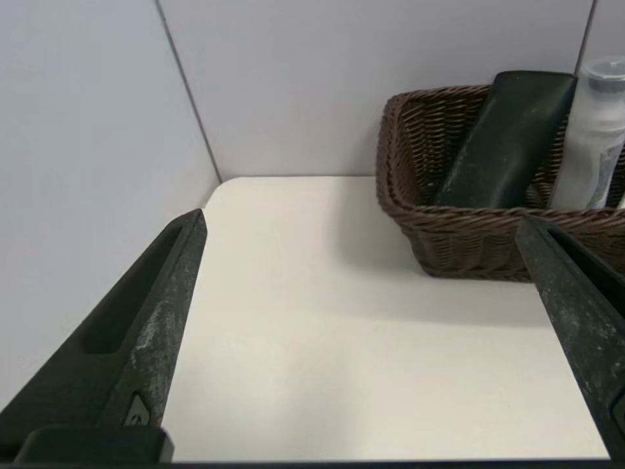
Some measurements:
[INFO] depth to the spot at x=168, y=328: 0.092m
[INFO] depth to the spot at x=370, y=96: 0.442m
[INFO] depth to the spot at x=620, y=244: 0.285m
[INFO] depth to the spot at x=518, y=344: 0.311m
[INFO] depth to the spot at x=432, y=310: 0.348m
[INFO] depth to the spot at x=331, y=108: 0.463m
